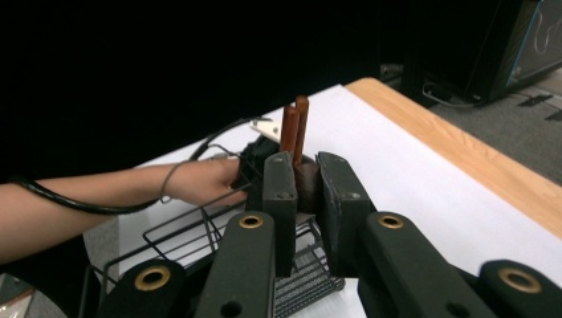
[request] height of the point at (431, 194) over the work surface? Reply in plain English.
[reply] Its height is 0.0 cm.
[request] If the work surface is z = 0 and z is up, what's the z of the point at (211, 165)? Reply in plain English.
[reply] Its height is 9.3 cm.
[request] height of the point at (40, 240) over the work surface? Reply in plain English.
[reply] It's 10.6 cm up.
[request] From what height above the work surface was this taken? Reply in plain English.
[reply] The camera is at 33.9 cm.
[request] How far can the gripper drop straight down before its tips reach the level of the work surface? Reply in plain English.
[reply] The drop is 25.7 cm.
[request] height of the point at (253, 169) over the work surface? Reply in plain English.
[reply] Its height is 9.2 cm.
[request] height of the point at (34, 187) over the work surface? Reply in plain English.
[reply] Its height is 15.3 cm.
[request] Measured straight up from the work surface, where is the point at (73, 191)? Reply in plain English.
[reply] Its height is 13.3 cm.
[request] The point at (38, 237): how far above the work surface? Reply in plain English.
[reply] Its height is 11.0 cm.
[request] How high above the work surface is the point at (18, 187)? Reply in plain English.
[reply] It's 15.4 cm up.
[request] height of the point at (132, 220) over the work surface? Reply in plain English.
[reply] It's 0.0 cm up.
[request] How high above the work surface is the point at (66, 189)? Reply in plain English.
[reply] Its height is 13.7 cm.
